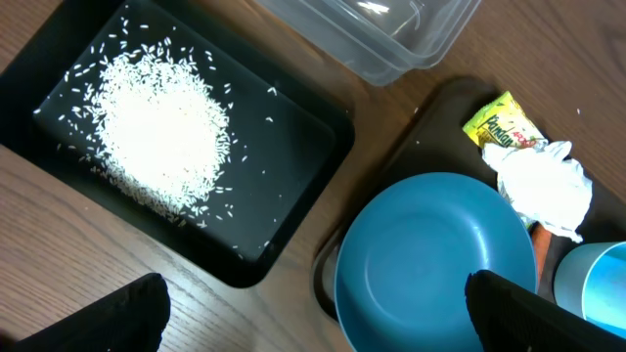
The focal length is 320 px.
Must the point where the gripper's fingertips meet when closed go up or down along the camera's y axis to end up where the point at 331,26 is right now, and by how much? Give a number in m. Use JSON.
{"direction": "up", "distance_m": 0.165}

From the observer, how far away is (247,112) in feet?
1.045

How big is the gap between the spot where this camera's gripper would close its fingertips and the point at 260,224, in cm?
22.9

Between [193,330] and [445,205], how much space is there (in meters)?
0.284

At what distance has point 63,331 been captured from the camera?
0.205 ft

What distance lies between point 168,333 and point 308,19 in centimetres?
32.7

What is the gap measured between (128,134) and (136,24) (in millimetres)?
107

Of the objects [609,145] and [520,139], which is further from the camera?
[609,145]

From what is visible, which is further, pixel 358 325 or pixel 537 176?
pixel 537 176

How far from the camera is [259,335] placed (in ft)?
1.034

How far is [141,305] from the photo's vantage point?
84mm

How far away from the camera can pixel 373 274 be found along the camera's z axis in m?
0.328

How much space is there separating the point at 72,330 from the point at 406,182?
28.5cm

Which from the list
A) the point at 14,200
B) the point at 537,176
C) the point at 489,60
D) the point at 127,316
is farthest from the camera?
the point at 489,60

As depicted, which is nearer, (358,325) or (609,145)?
(358,325)

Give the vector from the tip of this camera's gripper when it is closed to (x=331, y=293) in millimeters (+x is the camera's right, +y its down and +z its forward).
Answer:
(18, 85, 230)

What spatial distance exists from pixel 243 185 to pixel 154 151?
0.091 meters

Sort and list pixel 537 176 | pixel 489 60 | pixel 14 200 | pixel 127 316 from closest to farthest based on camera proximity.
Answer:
pixel 127 316, pixel 14 200, pixel 537 176, pixel 489 60

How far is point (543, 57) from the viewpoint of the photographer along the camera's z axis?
0.373 m

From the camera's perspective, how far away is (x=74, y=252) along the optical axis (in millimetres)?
294

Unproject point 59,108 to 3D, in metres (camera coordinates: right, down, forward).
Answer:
(-0.240, -0.065, 0.295)

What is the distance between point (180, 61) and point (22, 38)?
0.453 ft

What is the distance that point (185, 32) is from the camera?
1.024 feet

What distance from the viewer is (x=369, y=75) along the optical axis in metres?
0.326

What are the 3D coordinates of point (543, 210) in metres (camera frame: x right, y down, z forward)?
(0.243, 0.035, 0.334)

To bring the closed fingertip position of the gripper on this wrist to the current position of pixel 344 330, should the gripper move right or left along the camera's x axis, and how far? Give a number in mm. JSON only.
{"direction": "right", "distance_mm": 28}

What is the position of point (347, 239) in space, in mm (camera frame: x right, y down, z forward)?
(31, 58, 298)
